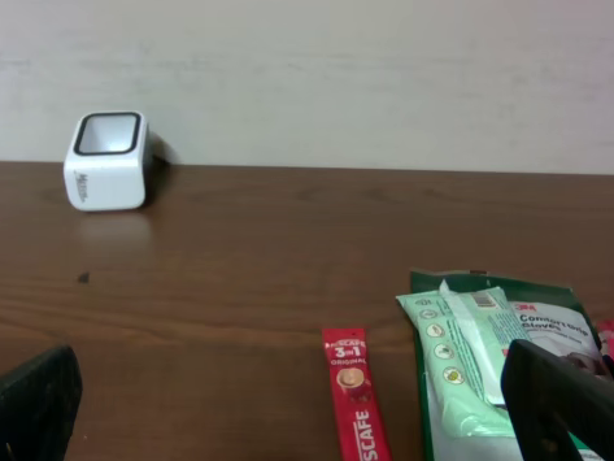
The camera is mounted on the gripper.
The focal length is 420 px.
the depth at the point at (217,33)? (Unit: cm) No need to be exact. 51
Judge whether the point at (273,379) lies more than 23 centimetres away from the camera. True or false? true
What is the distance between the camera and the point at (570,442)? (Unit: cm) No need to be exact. 9
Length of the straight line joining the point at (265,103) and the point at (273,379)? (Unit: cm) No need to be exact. 39
